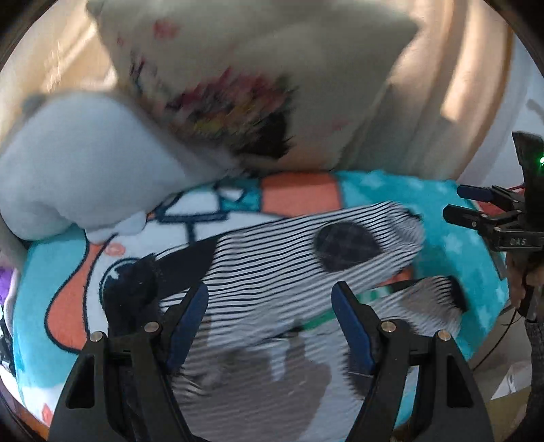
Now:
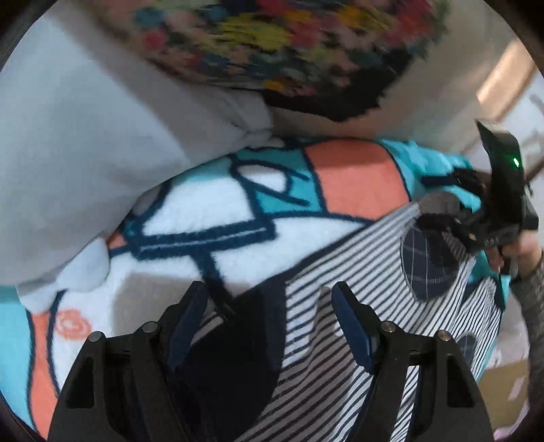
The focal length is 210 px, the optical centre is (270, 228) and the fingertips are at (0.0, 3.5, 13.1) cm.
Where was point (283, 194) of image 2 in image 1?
[237, 200]
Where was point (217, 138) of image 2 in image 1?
[206, 171]
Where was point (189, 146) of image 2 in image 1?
[190, 173]
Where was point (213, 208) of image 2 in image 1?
[199, 205]
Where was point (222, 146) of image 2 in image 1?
[209, 175]
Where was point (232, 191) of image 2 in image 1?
[210, 197]
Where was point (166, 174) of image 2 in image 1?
[178, 186]
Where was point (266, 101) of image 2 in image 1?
[231, 151]
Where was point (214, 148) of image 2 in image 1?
[203, 176]
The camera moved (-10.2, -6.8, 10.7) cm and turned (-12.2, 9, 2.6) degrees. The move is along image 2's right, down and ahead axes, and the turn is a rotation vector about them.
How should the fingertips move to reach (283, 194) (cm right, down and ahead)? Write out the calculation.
Same point in image 1: (237, 200)
Lens distortion: small
With the camera's turn undone = (237, 200) rotated by (12.2, -9, -2.6) degrees = (197, 153)
Disparity in x = 197 - 283 = -86 px
Pixels from centre = 197 - 270 = -73 px
Depth = (focal length × move right - pixels from centre × move ahead) / disparity = (210 × (-10.2) - (-73) × 10.7) / (-86) = (-2142 - (-781.1)) / (-86) = -1360.9 / (-86) = 15.8 cm
Right of the camera = (x - centre x) × depth / focal length = (283 - 270) × 15.8 / 210 = 1.0 cm
Down from the camera = (y - centre y) × depth / focal length = (194 - 228) × 15.8 / 210 = -2.6 cm
From the fingertips = (right, down, depth) - fingertips = (1.0, -2.6, 15.8) - (0.0, 3.5, 13.1) = (1.0, -6.1, 2.7) cm
Between the fingers? no
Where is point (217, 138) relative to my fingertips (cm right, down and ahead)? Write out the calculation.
Same point in image 1: (206, 171)
Lens distortion: too large to triangulate
Estimated depth ≈ 13.4 cm
Right of the camera ≈ -3.7 cm
Down from the camera ≈ -6.3 cm
From the fingertips = (right, down, depth) - fingertips = (-3.7, -6.3, 13.4) - (0.0, 3.5, 13.1) = (-3.7, -9.8, 0.3) cm
Between the fingers? no
